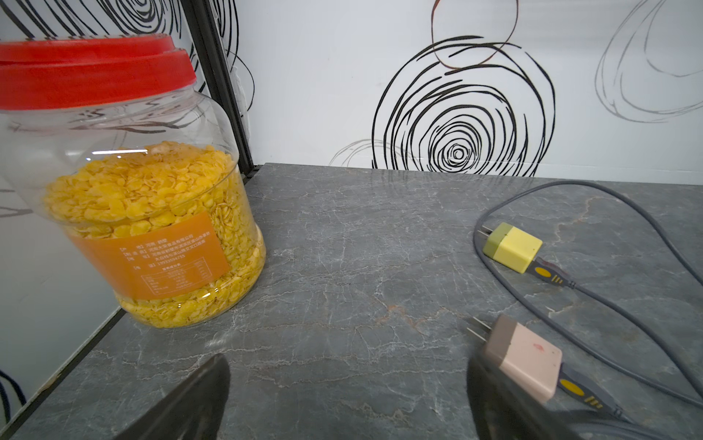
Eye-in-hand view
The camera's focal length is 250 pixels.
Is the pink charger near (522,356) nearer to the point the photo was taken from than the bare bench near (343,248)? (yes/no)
yes
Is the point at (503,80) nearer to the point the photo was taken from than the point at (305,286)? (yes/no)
no
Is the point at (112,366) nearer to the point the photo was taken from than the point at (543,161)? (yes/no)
yes
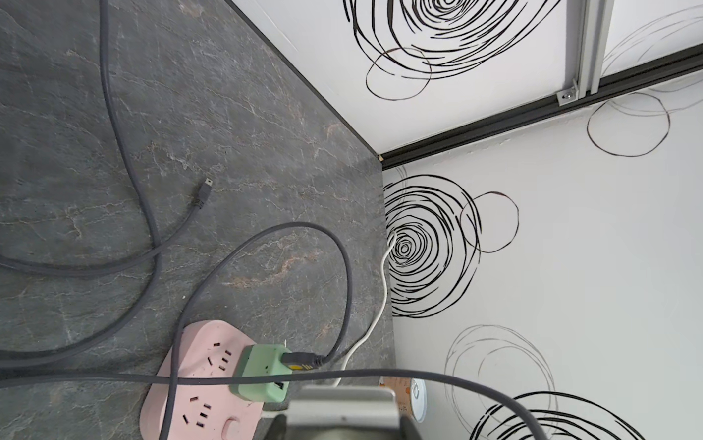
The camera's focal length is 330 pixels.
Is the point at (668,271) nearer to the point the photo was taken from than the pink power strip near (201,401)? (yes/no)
no
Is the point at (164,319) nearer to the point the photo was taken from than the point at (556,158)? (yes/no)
yes
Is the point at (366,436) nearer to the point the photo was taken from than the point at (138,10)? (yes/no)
yes
